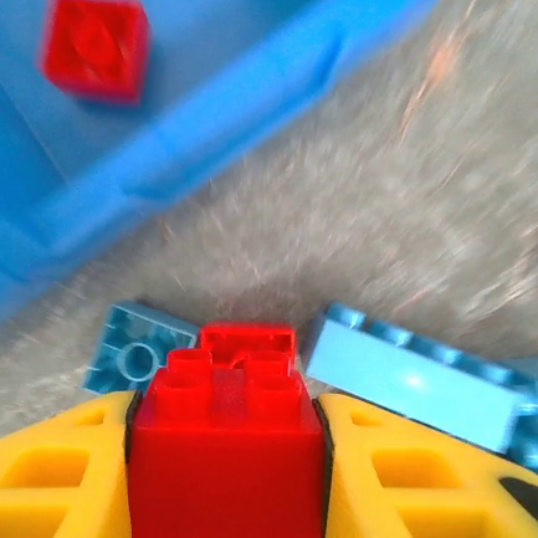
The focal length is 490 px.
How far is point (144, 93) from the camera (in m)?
0.193
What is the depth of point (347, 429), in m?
0.077
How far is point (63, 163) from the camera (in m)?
0.194
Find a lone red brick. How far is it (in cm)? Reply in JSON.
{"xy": [95, 44], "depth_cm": 17.2}
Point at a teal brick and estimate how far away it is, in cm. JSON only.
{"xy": [128, 362], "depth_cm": 17.0}
